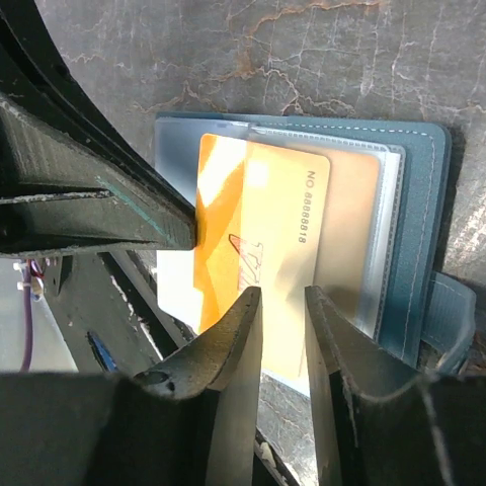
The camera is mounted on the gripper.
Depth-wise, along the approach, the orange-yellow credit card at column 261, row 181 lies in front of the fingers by 33 mm.
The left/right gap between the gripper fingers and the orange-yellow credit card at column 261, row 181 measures 8 mm left.
